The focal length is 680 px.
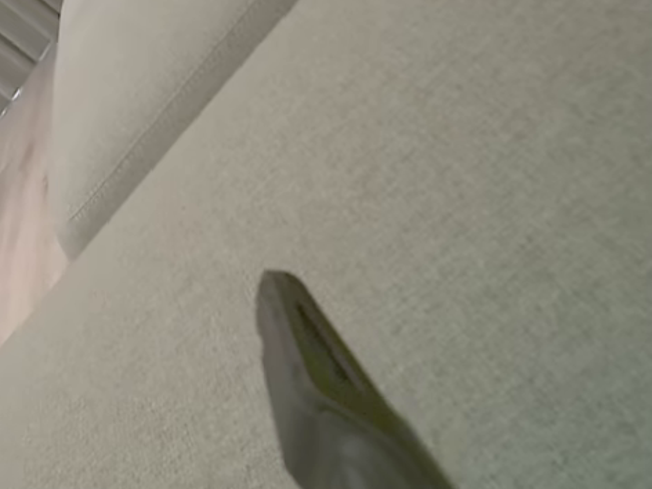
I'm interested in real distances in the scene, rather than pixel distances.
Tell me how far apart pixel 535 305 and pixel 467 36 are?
12.0 cm

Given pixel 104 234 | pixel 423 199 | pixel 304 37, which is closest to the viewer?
pixel 423 199

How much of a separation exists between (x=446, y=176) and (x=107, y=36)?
25.77 inches

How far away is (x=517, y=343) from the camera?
0.643 feet

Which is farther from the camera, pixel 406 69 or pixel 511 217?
pixel 406 69

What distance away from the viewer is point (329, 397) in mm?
86

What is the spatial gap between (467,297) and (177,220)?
0.187 metres

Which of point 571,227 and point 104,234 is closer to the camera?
point 571,227

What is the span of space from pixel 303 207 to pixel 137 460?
122mm

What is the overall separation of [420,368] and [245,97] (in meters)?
0.228

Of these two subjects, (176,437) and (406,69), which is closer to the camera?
(176,437)

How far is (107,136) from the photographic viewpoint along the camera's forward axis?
2.165ft

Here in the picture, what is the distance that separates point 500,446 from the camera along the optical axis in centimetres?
18.5

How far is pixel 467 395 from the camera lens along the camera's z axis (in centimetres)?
19.7

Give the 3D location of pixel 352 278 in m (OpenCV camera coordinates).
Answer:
(0.008, 0.011, 0.243)

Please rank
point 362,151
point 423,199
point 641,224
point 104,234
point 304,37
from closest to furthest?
point 641,224 → point 423,199 → point 362,151 → point 304,37 → point 104,234

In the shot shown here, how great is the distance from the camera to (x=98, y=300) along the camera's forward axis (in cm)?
37.3

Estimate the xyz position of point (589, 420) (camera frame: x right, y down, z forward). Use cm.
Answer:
(5.7, 4.0, 17.7)

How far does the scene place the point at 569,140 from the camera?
0.719 feet

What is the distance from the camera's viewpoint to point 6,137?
3158 mm

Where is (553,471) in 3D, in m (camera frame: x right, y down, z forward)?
(0.049, 0.052, 0.176)

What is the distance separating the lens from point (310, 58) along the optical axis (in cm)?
35.7

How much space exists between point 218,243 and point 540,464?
0.170 metres
